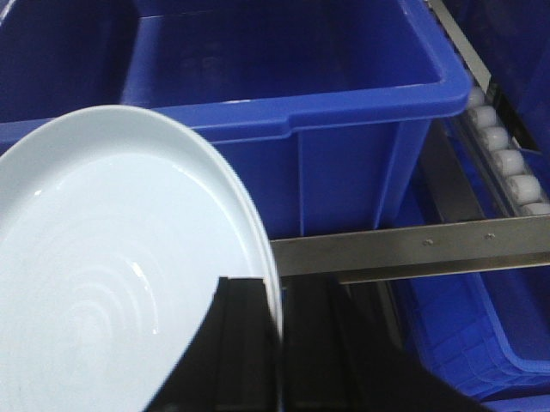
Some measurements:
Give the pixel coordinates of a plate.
(x=121, y=267)
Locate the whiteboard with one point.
no whiteboard visible
